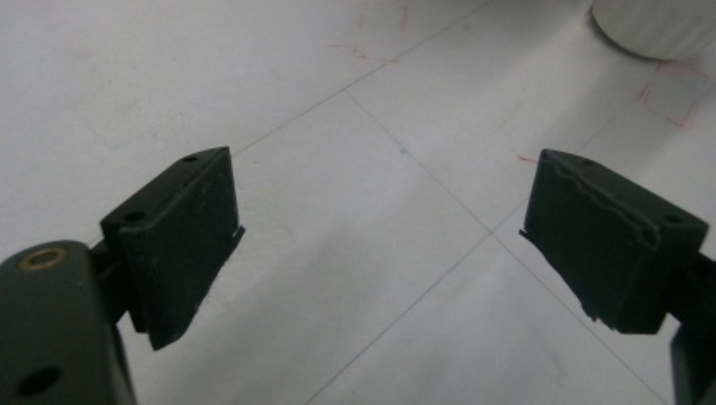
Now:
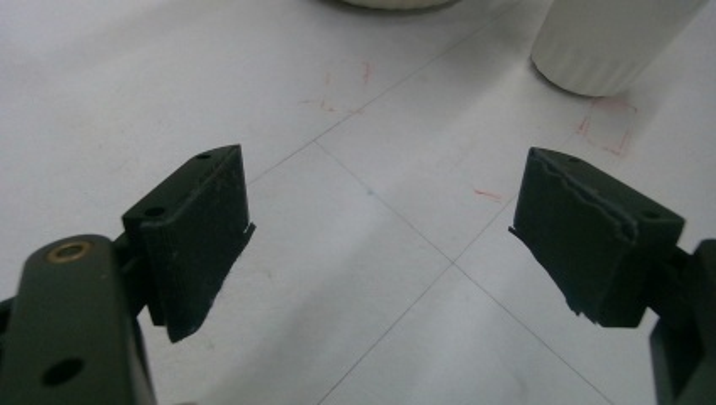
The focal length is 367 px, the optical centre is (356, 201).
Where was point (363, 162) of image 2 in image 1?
[397, 117]
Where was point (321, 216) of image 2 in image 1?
[349, 173]
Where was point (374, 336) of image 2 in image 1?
[401, 306]
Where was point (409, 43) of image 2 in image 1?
out of view
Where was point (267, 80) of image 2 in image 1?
[294, 19]
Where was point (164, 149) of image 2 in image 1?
[180, 88]
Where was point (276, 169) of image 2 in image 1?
[301, 118]
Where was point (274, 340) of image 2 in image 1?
[294, 302]
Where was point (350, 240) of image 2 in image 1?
[379, 201]
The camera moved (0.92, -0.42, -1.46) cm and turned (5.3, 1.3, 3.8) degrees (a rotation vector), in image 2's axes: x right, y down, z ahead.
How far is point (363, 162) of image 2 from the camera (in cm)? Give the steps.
Match in image 1: (397, 117)
Lens distortion: small
Corrected for the turn = (397, 117) rotated by (-5.3, -1.3, -3.8) degrees = (384, 150)
Disparity in x = 384 − 363 = 21 px
Pixels from centre = 384 − 356 = 28 px
Depth = (focal length × move right − pixels from centre × move ahead) / disparity = (367 × 0.92 − 28 × (-1.46)) / 21 = (337.64 − (-40.88)) / 21 = 378.52 / 21 = 18.0 cm
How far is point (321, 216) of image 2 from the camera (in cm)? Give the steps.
Match in image 1: (349, 173)
Lens distortion: small
Corrected for the turn = (349, 173) rotated by (-5.3, -1.3, -3.8) degrees = (340, 208)
Disparity in x = 340 − 321 = 19 px
Pixels from centre = 340 − 356 = -16 px
Depth = (focal length × move right − pixels from centre × move ahead) / disparity = (367 × 0.92 − (-16) × (-1.46)) / 19 = (337.64 − 23.36) / 19 = 314.28 / 19 = 16.5 cm
